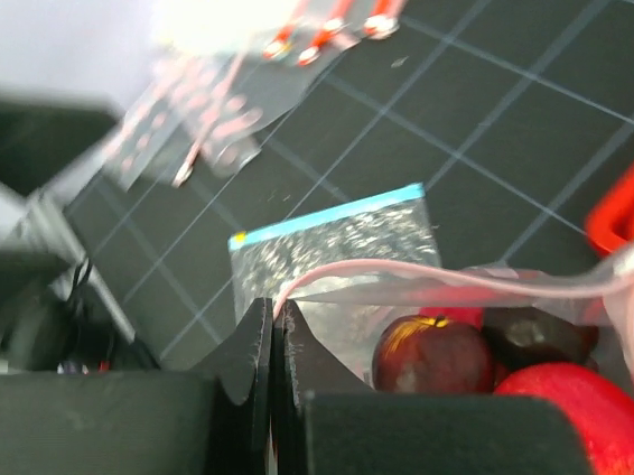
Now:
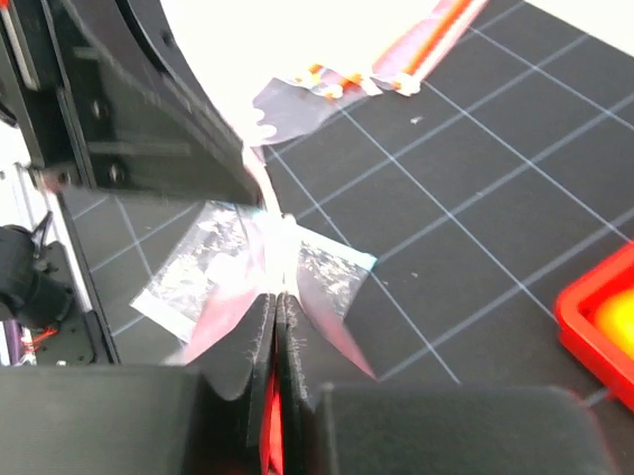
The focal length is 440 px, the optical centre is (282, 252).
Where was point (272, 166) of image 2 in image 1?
[267, 151]
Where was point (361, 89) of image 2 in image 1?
[335, 44]
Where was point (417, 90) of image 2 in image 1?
[394, 28]
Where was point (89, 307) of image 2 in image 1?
[131, 338]
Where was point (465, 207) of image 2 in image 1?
[472, 143]
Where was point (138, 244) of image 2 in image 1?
[161, 263]
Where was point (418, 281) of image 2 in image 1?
[441, 233]
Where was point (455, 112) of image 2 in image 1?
[437, 43]
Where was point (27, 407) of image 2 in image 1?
on the gripper
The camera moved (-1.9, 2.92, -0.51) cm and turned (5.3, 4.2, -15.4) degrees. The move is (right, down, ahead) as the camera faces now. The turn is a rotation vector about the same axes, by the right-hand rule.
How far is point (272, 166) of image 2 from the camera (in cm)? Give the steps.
Match in image 1: (267, 151)
Lens distortion: small
Without the rotation = (267, 151) rotated by (-5.3, -4.2, 15.4) degrees = (257, 188)
Disparity in y = 188 - 166 = 22 px
Pixels from centre = 188 - 252 = -64 px
Depth = (focal length · move down - pixels from centre · move ahead) / disparity = (440 · 2.92 - (-64) · (-0.51)) / 22 = (1284.8 - 32.64) / 22 = 1252.16 / 22 = 56.9 cm
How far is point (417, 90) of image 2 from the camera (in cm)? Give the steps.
Match in image 1: (394, 28)
Lens distortion: small
Without the rotation = (394, 28) rotated by (-5.3, -4.2, 15.4) degrees = (404, 111)
Disparity in y = 111 - 90 = 21 px
Pixels from centre = 111 - 252 = -141 px
Depth = (focal length · move down - pixels from centre · move ahead) / disparity = (440 · 2.92 - (-141) · (-0.51)) / 21 = (1284.8 - 71.91) / 21 = 1212.89 / 21 = 57.8 cm
